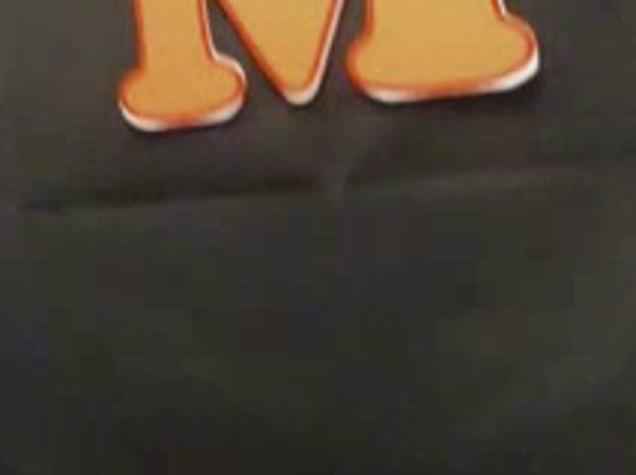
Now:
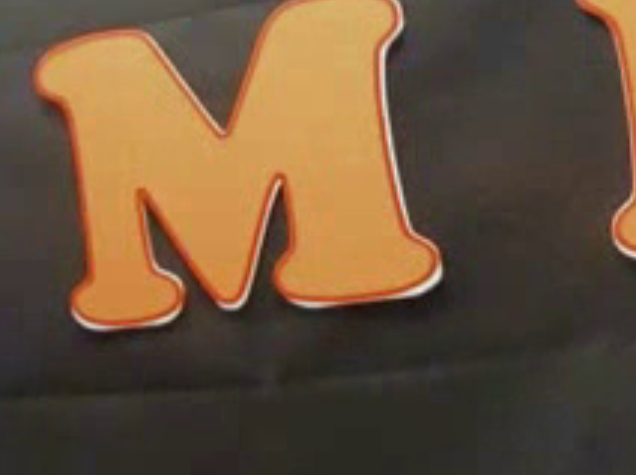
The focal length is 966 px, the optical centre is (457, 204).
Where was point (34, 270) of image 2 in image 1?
[80, 63]
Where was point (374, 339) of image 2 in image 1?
[460, 136]
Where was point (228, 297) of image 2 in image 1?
[295, 87]
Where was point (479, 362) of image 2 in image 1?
[577, 167]
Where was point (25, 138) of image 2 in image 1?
out of view
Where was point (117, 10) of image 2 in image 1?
out of view
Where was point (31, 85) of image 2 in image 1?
out of view
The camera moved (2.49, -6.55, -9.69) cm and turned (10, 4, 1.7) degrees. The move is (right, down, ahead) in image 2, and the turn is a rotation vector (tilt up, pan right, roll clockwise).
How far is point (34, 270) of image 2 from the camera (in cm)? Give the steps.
Same point in image 1: (80, 63)
Lens distortion: too large to triangulate
Depth ≈ 93.0 cm
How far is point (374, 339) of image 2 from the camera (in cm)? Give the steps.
Same point in image 1: (460, 136)
Lens distortion: too large to triangulate
Depth ≈ 89.9 cm
